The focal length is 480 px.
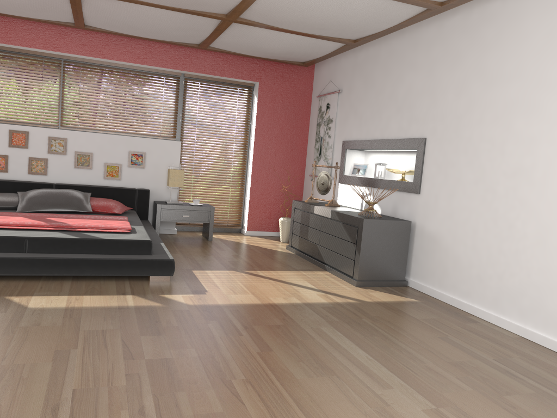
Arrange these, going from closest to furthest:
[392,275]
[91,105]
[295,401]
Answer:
[295,401] → [392,275] → [91,105]

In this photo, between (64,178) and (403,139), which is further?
(64,178)

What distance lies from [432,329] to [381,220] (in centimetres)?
126

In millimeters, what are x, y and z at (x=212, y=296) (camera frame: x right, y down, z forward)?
(-487, 648, 3581)

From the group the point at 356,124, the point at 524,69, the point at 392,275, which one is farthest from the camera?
the point at 356,124

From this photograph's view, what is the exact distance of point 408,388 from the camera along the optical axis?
91.0 inches

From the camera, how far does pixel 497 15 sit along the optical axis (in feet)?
12.0

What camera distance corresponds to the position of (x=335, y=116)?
6.06 metres

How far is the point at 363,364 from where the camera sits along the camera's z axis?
8.39 feet

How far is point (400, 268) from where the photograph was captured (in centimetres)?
443

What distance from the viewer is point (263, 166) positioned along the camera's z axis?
6701 millimetres

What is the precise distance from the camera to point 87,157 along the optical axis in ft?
19.1

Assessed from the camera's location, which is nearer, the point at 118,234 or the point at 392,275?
the point at 118,234

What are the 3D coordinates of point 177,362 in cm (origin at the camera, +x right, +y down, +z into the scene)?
(-50, 76, 238)

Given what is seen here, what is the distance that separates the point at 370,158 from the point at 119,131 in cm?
319

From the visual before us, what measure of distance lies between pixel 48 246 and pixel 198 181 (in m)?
3.06

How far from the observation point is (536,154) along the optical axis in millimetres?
3254

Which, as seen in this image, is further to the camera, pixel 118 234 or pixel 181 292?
pixel 118 234

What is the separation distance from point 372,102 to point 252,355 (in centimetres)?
355

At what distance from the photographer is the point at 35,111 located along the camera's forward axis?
5.82 meters

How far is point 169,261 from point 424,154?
243cm

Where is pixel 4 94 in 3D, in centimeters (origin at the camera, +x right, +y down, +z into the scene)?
(-324, -136, 571)

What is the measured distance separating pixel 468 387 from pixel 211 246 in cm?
368
